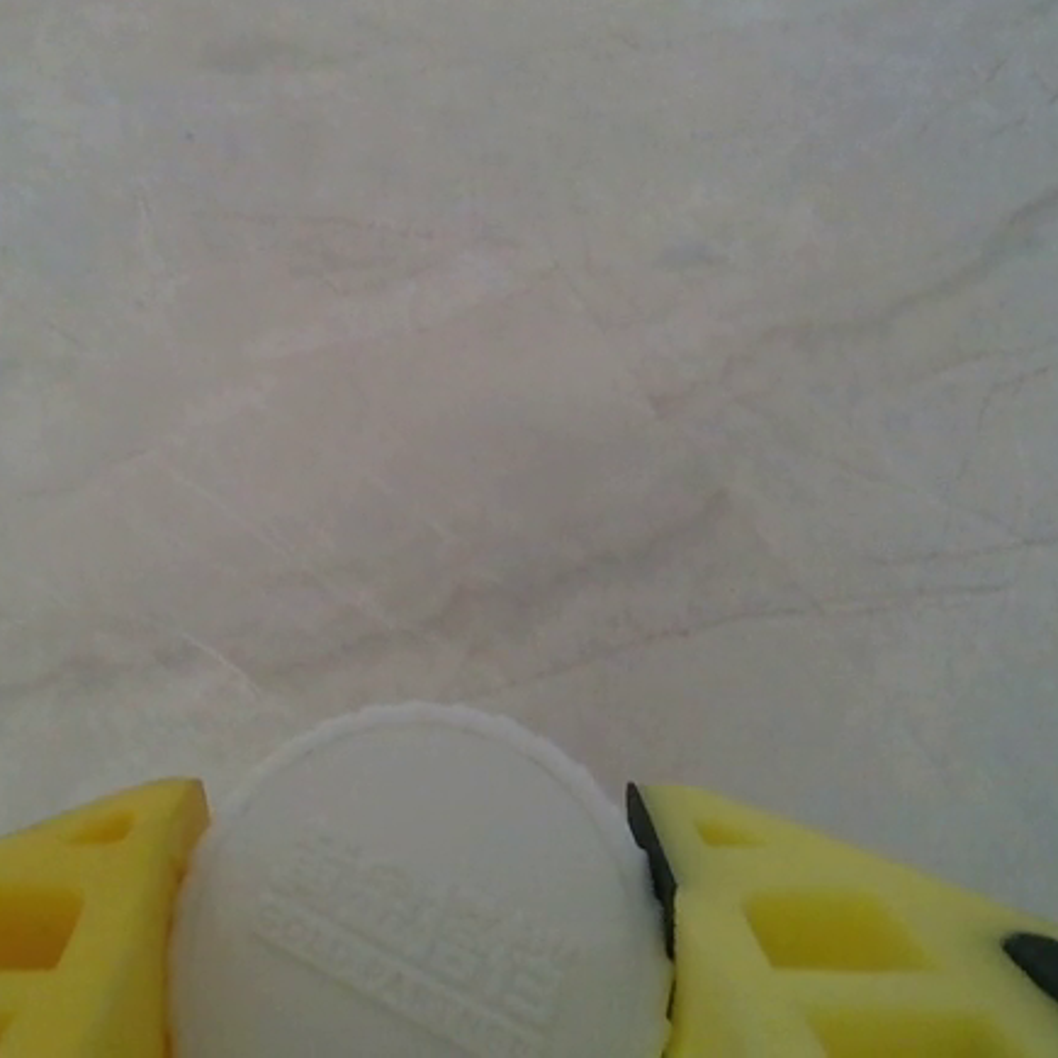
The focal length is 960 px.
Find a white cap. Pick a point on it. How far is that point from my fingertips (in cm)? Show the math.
Where the fingertips would meet: pixel (415, 838), depth ≈ 9.3 cm
White cap: pixel (419, 886), depth ≈ 7.6 cm
Ahead = object depth − fingertip depth = 7.6 − 9.3 = -1.7 cm
Right of the fingertips ≈ 0.0 cm
Down from the fingertips ≈ -0.2 cm
Distance = √(ahead² + right² + down²) = √((-1.7)² + 0.0² + (-0.2)²) = 1.7 cm
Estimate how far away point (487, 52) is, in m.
0.23
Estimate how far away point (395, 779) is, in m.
0.08
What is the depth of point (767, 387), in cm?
18.0
